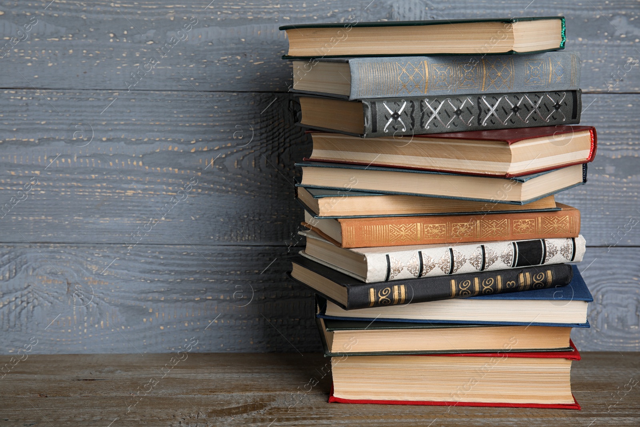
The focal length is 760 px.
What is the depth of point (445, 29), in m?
0.60
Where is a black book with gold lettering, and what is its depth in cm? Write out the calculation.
Position in the image: (423, 285)
Edge pixels: (293, 278), (569, 281)
Apparent size = √((569 - 293)² + (281 - 278)²) = 276 px
Physical size ≈ 22.8 cm
Depth = focal length · physical size / apparent size = 760 · 22.8 / 276 = 62.8 cm
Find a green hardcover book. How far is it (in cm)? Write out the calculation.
Position in the image: (425, 38)
Edge pixels: (289, 41), (564, 34)
Apparent size = √((564 - 289)² + (41 - 34)²) = 275 px
Physical size ≈ 22.0 cm
Depth = focal length · physical size / apparent size = 760 · 22.0 / 275 = 60.8 cm
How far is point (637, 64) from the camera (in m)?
0.76
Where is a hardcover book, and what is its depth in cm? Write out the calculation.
Position in the image: (438, 76)
Edge pixels: (295, 79), (579, 71)
Apparent size = √((579 - 295)² + (79 - 71)²) = 284 px
Physical size ≈ 23.1 cm
Depth = focal length · physical size / apparent size = 760 · 23.1 / 284 = 61.8 cm
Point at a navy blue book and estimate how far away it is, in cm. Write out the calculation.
Position in the image: (441, 182)
Edge pixels: (303, 177), (585, 182)
Apparent size = √((585 - 303)² + (182 - 177)²) = 282 px
Physical size ≈ 23.2 cm
Depth = focal length · physical size / apparent size = 760 · 23.2 / 282 = 62.5 cm
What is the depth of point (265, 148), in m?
0.75
